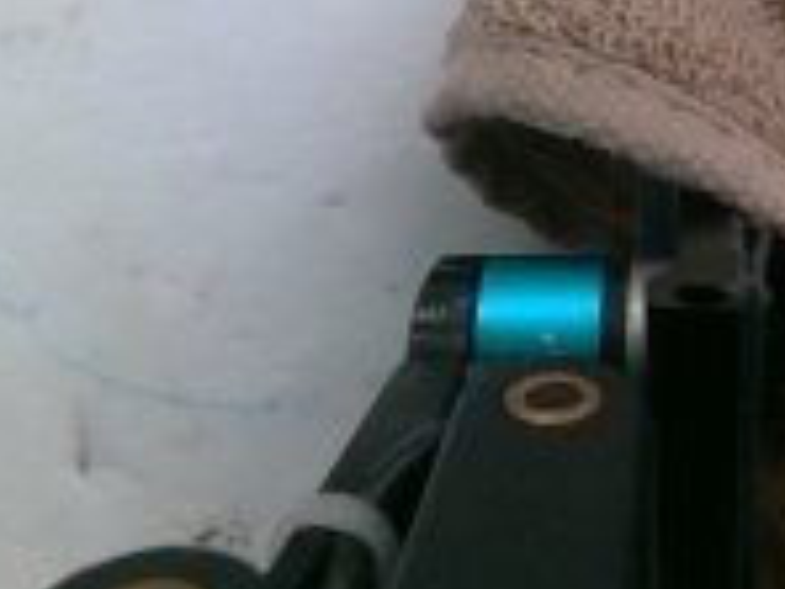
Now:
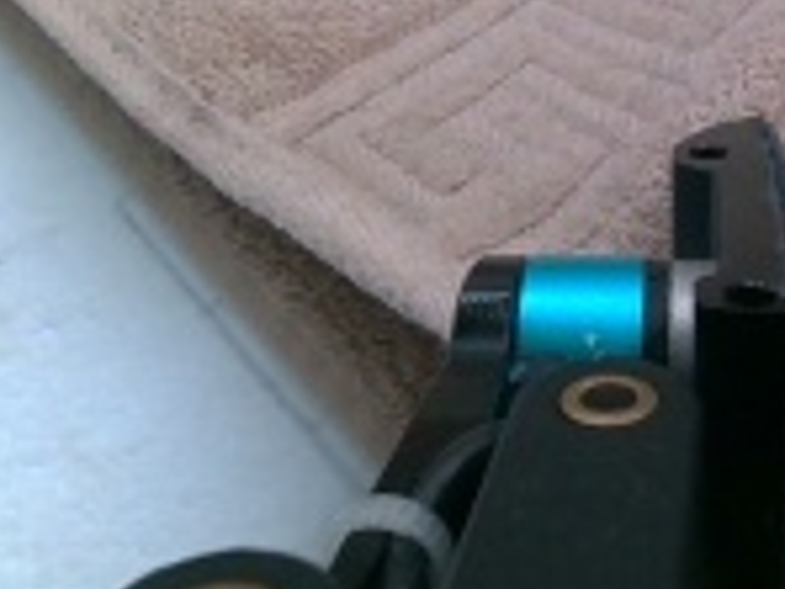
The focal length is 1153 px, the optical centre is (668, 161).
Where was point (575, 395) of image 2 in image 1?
on the gripper
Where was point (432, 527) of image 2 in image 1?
on the gripper
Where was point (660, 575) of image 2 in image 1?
on the gripper
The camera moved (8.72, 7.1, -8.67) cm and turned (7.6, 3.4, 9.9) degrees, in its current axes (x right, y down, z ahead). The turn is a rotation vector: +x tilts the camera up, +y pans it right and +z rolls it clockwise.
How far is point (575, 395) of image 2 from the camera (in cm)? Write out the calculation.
Same point in image 1: it moves with the camera, so can't triangulate
Depth by eye ≈ 7.2 cm
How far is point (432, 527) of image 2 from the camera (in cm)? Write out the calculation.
Same point in image 1: it moves with the camera, so can't triangulate
Depth by eye ≈ 6.7 cm
